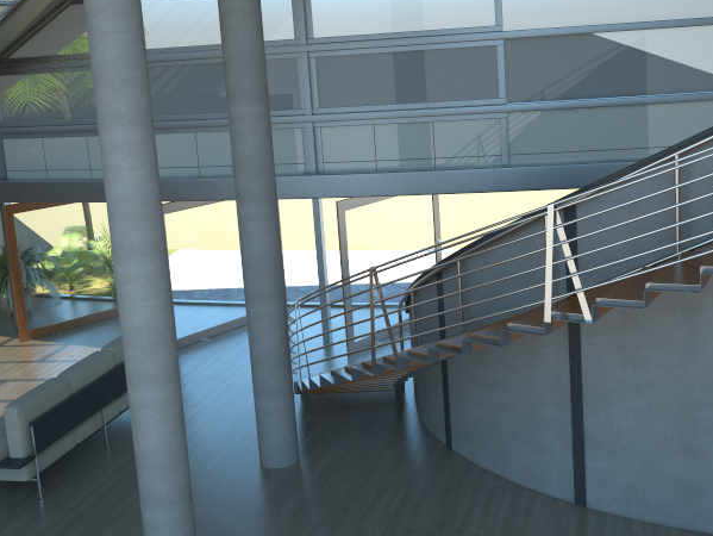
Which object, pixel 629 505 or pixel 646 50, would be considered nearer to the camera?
pixel 629 505

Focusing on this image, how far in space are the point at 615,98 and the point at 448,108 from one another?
6.63 ft

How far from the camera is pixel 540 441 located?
900 centimetres

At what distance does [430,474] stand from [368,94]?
5.36 meters

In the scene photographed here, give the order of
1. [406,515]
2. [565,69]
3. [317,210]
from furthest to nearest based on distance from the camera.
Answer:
[317,210]
[565,69]
[406,515]

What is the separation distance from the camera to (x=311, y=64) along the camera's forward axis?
13226 millimetres

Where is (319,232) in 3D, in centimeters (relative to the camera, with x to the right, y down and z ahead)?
(-48, -46, 1366)

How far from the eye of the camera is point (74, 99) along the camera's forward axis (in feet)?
47.6

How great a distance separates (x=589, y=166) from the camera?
12.5 meters

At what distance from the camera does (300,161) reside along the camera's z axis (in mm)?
13576

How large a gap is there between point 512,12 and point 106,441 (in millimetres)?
6755

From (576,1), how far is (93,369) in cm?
693

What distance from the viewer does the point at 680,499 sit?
825 centimetres

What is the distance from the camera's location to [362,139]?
13292mm

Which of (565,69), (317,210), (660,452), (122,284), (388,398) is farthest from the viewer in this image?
(317,210)

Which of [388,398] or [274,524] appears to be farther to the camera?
[388,398]

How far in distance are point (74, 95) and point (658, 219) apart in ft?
30.4

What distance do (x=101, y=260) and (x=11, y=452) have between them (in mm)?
6600

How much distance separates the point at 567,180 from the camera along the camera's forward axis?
496 inches

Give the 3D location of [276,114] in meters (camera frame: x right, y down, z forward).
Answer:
(-1.02, -1.97, 13.51)

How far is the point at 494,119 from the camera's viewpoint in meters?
12.9

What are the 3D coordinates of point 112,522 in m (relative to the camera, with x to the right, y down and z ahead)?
(-2.09, 2.17, 9.21)

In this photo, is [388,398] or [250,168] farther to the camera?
[388,398]
